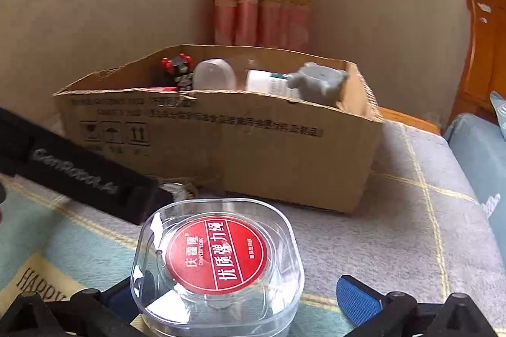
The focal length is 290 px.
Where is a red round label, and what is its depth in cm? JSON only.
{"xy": [216, 255], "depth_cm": 11.6}
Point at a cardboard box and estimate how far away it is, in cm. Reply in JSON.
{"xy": [235, 141], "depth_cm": 18.3}
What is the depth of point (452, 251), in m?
0.178
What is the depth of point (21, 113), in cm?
29.7
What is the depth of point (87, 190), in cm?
9.0
